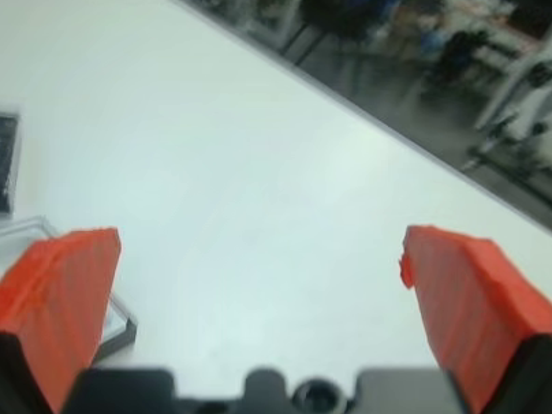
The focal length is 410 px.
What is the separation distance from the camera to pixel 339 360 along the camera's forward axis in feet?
0.870

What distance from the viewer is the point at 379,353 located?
0.921ft

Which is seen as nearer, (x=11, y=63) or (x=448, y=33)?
(x=11, y=63)

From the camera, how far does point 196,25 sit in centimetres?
72.7

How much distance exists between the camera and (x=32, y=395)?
0.238ft

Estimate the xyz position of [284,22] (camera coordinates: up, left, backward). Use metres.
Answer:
(1.161, -0.052, -2.839)

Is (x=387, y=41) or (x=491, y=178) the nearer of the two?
(x=491, y=178)

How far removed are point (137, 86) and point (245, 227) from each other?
0.820 feet

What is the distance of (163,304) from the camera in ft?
0.846

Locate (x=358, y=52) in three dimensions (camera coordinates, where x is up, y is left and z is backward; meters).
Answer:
(0.955, -0.516, -2.784)

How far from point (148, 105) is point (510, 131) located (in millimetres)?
2160

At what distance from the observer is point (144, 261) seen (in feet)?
0.928

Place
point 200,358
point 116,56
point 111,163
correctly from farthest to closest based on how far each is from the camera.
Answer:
point 116,56, point 111,163, point 200,358

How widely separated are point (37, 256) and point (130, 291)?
183mm

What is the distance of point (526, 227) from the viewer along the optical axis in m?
0.508

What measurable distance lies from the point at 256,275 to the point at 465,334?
22.5 cm

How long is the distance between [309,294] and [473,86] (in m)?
3.023

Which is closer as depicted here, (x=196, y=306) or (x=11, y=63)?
(x=196, y=306)

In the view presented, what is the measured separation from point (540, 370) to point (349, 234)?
0.315 meters

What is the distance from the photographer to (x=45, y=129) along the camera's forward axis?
373 mm

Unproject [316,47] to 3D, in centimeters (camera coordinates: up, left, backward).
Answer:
(96.7, -24.4, -271.5)

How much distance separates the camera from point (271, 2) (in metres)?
2.810

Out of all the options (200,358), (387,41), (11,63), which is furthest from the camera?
(387,41)
